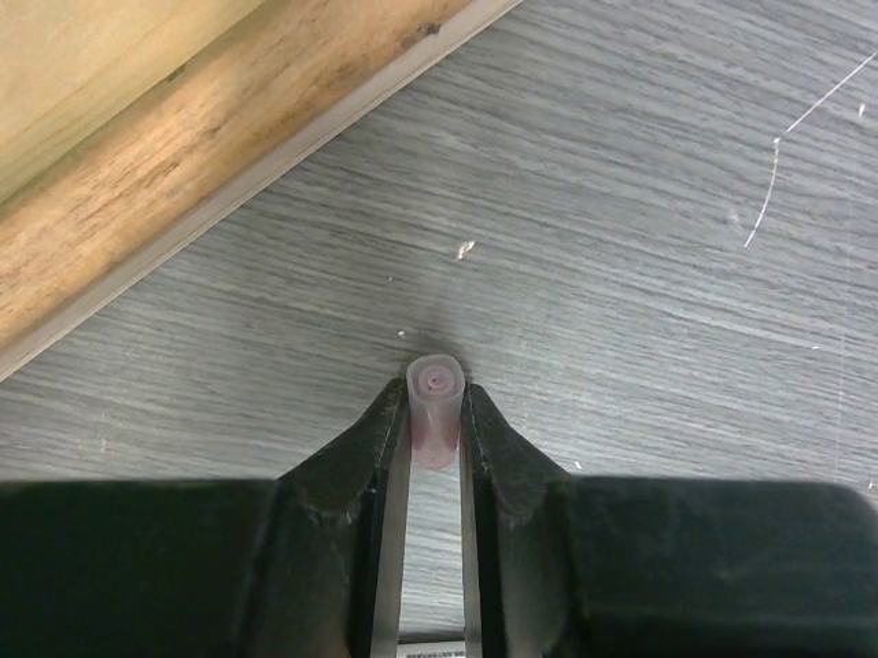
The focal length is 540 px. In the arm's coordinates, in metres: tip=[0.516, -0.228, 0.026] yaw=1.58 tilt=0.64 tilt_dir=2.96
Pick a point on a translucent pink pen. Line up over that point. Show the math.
Translucent pink pen: pixel (434, 376)
Where the gripper would land: (431, 392)
Offset right in the image ≈ -0.001 m
Offset up in the image ≈ 0.007 m
Image right, in the arm's axes = (cos(yaw), sin(yaw)) = (cos(1.58), sin(1.58)) = (-0.009, 1.000)
Image up, in the arm's axes = (-sin(yaw), cos(yaw)) = (-1.000, -0.009)
Move = offset right × image right + offset up × image up = -0.001 × (-0.009, 1.000) + 0.007 × (-1.000, -0.009) = (-0.007, -0.001) m
Target = tip + move = (0.516, -0.228) + (-0.007, -0.001) = (0.509, -0.229) m
Distance to move = √((-0.007)² + (-0.001)²) = 0.007 m
Lined up before moving (within 0.02 m)? 0.007 < 0.02, so yes
